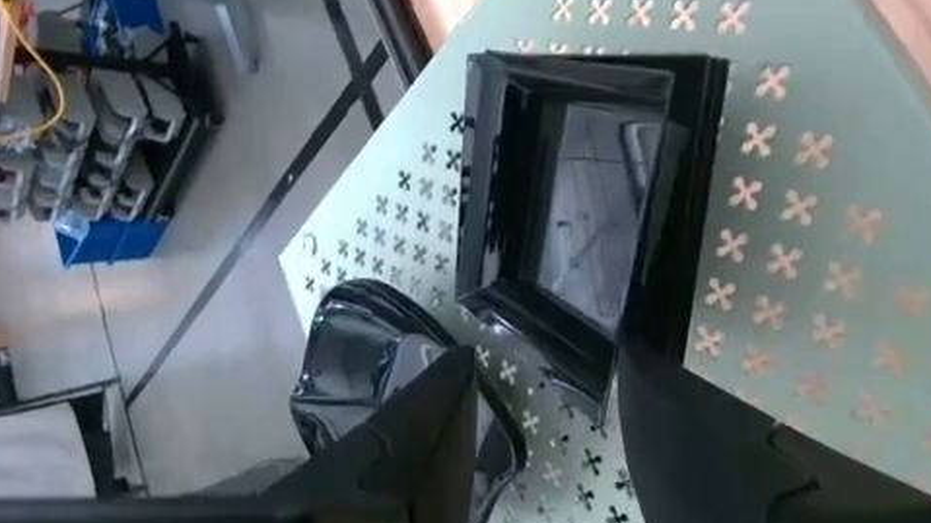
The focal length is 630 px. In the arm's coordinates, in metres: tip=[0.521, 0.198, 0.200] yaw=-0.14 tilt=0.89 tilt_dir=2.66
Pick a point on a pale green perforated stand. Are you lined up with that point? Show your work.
Pale green perforated stand: at (801, 302)
Where the gripper would land, going straight down: (704, 342)
Gap right in the image ≈ 0.021 m
Gap up in the image ≈ 0.011 m
Image right, in the arm's axes = (cos(yaw), sin(yaw)) = (cos(-0.14), sin(-0.14)) = (0.990, -0.140)
Image up, in the arm's axes = (-sin(yaw), cos(yaw)) = (0.140, 0.990)
Move = gap right × image right + gap up × image up = 0.021 × (0.990, -0.140) + 0.011 × (0.140, 0.990) = (0.022, 0.008) m
Target = tip + move = (0.521, 0.198) + (0.022, 0.008) = (0.543, 0.206) m
Length of the move = √(0.022² + 0.008²) = 0.023 m
Lined up (within 0.02 m)? 0.023 ≥ 0.02, so no
